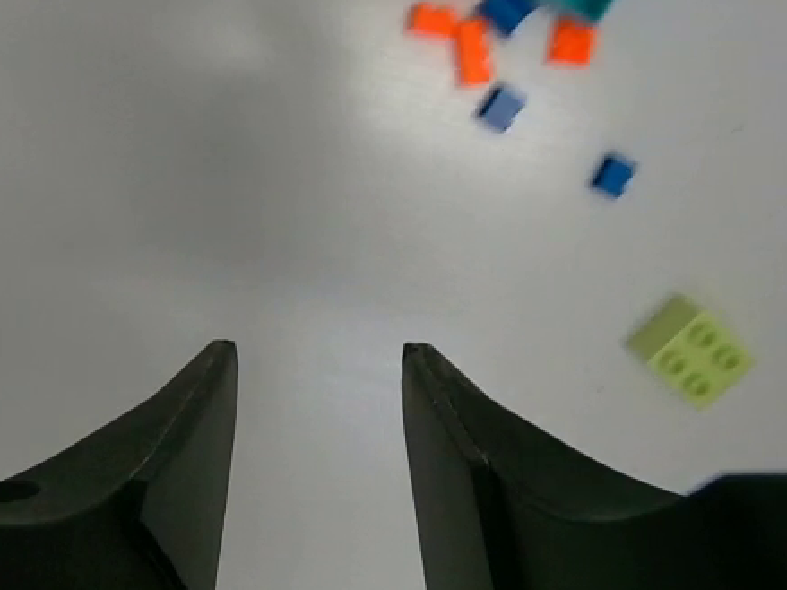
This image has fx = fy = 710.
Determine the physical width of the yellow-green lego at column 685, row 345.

4.3 cm

